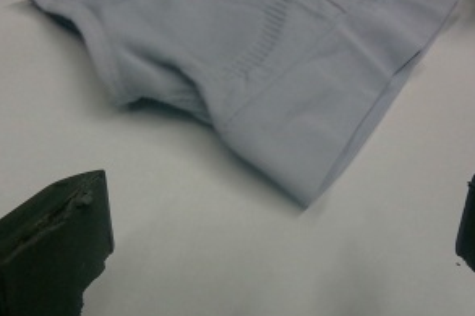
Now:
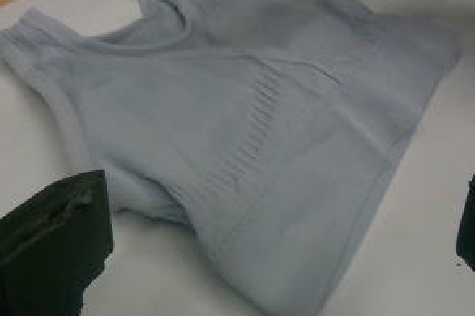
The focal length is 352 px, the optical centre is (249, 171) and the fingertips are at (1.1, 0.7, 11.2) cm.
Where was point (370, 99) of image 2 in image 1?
[373, 29]
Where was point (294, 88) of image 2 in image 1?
[301, 11]
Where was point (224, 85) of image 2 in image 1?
[236, 7]
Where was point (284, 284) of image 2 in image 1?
[290, 156]
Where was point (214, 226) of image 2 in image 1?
[226, 102]
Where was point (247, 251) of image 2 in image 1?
[255, 125]
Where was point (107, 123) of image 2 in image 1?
[128, 26]
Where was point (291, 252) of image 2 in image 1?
[297, 133]
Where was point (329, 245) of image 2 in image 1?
[334, 137]
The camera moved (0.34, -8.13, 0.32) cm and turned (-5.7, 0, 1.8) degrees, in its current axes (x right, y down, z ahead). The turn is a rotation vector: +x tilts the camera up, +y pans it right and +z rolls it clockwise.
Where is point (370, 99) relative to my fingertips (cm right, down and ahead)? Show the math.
In image 1: (373, 29)
Lens distortion: small
Without the rotation = (373, 29) rotated by (5.7, 0, -1.8) degrees = (374, -18)
Shift in y = -18 − 99 = -117 px
Pixels from centre = -18 − 171 = -189 px
Depth = (focal length × move down − pixels from centre × move ahead) / shift = (352 × (-8.13) − (-189) × 0.32) / (-117) = (-2861.76 − (-60.48)) / (-117) = -2801.28 / (-117) = 23.9 cm
Right of the camera = (x − centre x) × depth / focal length = (370 − 249) × 23.9 / 352 = 8.2 cm
Down from the camera = (y − centre y) × depth / focal length = (99 − 171) × 23.9 / 352 = -4.9 cm
Offset = (right, down, depth) − fingertips = (8.2, -4.9, 23.9) − (1.1, 0.7, 11.2) = (7.1, -5.6, 12.7) cm
Would closing now pinch that exact spot? no
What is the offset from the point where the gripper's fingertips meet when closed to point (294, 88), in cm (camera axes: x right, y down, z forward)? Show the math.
In image 1: (301, 11)
Lens distortion: small
Without the rotation = (301, 11) rotated by (5.7, 0, -1.8) degrees = (298, -35)
Shift in y = -35 − 88 = -123 px
Pixels from centre = -35 − 171 = -206 px
Depth = (focal length × move down − pixels from centre × move ahead) / shift = (352 × (-8.13) − (-206) × 0.32) / (-123) = (-2861.76 − (-65.92)) / (-123) = -2795.84 / (-123) = 22.7 cm
Right of the camera = (x − centre x) × depth / focal length = (294 − 249) × 22.7 / 352 = 2.9 cm
Down from the camera = (y − centre y) × depth / focal length = (88 − 171) × 22.7 / 352 = -5.4 cm
Offset = (right, down, depth) − fingertips = (2.9, -5.4, 22.7) − (1.1, 0.7, 11.2) = (1.8, -6.1, 11.5) cm
Would closing now pinch that exact spot? no
